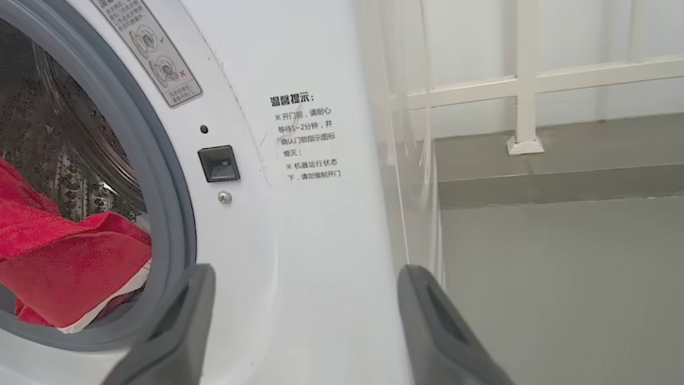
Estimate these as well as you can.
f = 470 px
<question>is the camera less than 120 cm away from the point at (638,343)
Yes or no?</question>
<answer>Yes.</answer>
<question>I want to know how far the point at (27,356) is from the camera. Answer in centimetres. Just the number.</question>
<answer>41.6</answer>
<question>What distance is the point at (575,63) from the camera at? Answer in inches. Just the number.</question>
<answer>37.6</answer>
